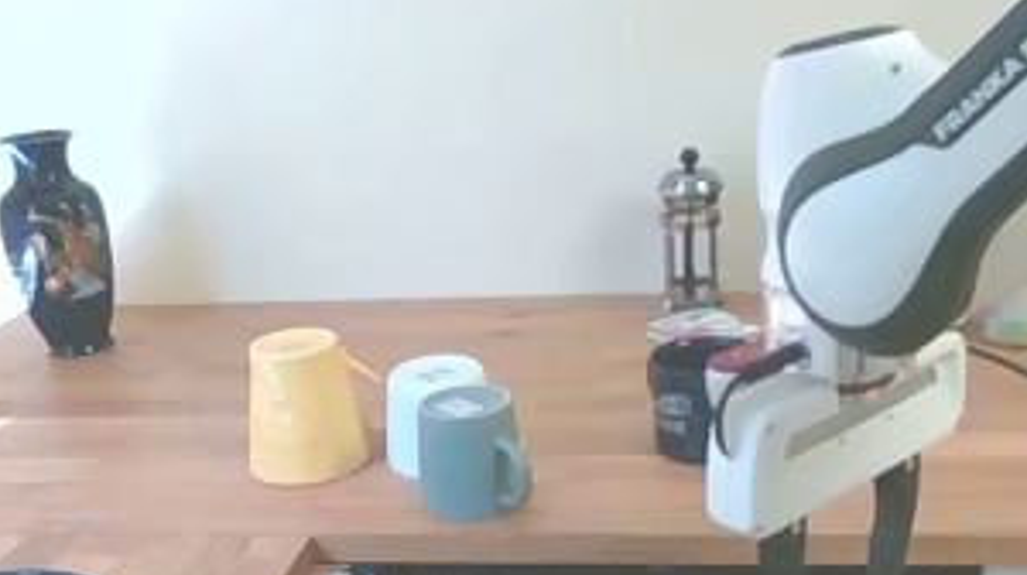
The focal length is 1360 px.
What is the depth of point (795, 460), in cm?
75.3
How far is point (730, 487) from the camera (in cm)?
74.6
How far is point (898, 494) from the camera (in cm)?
84.0
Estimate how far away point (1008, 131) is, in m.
0.55
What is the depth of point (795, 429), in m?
0.75
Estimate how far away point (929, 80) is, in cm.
67.8
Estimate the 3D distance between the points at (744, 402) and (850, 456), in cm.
9.1
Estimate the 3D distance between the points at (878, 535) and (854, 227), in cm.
31.5
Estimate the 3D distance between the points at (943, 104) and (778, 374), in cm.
21.1
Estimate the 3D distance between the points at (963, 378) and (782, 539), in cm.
16.2
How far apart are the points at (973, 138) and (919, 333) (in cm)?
9.1
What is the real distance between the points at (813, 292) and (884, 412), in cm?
19.6
